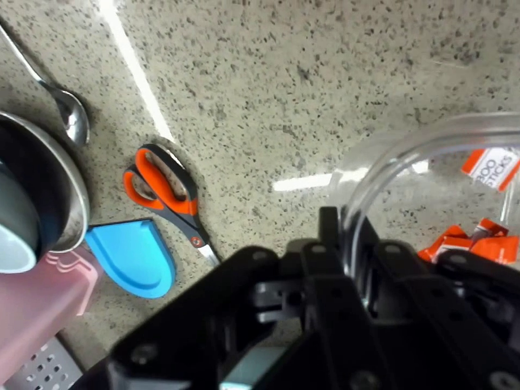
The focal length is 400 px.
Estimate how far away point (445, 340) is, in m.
0.081
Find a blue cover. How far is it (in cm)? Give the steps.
Location: (127, 244)
Endpoints: (116, 224), (155, 298)
Span in the image = √((155 − 116)² + (298 − 224)²) = 84 px
True span ≈ 10.0 cm
Distance from the camera = focal length × true span ÷ span in the image = 400 × 10.0 ÷ 84 = 47.6 cm
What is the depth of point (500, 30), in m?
0.236
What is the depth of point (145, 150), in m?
0.366
